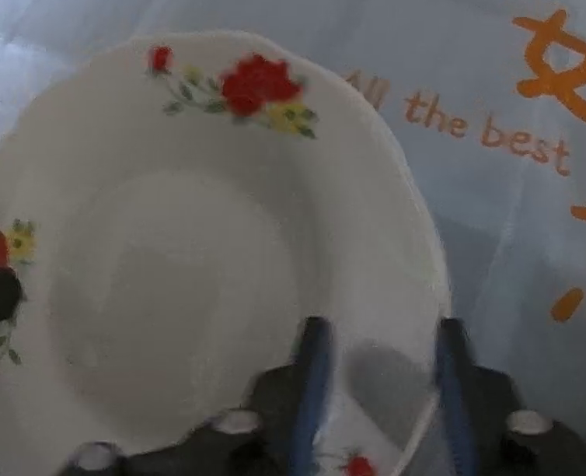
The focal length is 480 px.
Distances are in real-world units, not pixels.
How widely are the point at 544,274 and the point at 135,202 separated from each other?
157mm

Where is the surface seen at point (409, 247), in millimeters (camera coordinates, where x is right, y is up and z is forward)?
(30, -3, 121)

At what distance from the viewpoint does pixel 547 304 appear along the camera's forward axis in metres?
0.159

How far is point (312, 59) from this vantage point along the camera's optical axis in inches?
7.98

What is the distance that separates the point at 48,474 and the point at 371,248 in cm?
13.7

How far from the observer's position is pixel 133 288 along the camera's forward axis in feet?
0.550

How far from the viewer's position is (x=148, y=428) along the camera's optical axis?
15.6 cm

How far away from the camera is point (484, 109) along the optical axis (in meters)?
0.183

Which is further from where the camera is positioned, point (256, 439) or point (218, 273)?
point (218, 273)

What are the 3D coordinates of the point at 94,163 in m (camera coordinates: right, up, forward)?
(-0.077, 0.027, 0.170)

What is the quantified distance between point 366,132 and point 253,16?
123 mm

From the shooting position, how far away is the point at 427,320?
114 mm

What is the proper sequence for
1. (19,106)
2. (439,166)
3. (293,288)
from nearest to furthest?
(293,288), (439,166), (19,106)

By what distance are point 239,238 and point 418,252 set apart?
6.6cm

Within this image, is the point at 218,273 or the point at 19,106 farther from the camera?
the point at 19,106

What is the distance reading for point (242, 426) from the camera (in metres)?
0.079

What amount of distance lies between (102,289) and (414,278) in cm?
11.6

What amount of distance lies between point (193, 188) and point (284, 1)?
11.3 centimetres

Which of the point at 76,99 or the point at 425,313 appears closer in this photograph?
the point at 425,313

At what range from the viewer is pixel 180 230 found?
0.167 metres

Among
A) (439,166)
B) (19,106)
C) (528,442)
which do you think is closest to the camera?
(528,442)

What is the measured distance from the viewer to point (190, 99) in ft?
0.512

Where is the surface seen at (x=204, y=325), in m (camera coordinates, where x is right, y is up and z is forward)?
(-0.031, -0.030, 0.160)
